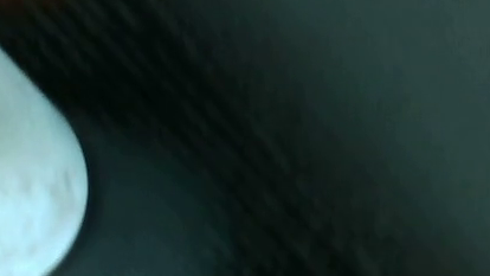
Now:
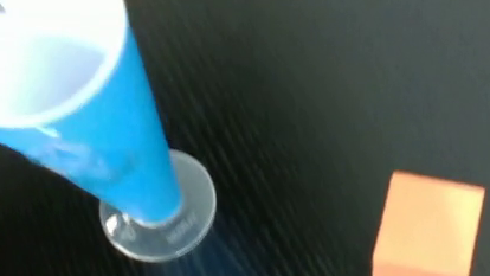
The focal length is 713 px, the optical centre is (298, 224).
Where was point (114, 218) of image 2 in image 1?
out of view
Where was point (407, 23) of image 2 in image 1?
out of view
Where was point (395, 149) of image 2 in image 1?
out of view
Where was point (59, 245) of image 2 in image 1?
out of view
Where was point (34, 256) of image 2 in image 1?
out of view
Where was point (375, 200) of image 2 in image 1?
out of view
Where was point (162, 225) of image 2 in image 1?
out of view
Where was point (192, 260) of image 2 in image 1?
out of view
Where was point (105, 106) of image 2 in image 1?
out of view
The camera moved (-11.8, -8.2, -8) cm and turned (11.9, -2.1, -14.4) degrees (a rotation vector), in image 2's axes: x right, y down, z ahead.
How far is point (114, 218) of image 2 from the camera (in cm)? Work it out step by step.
In image 1: out of view, so can't triangulate
Depth ≈ 31.2 cm
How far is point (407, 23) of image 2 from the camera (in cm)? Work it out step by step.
In image 1: out of view, so can't triangulate
Depth ≈ 33.4 cm
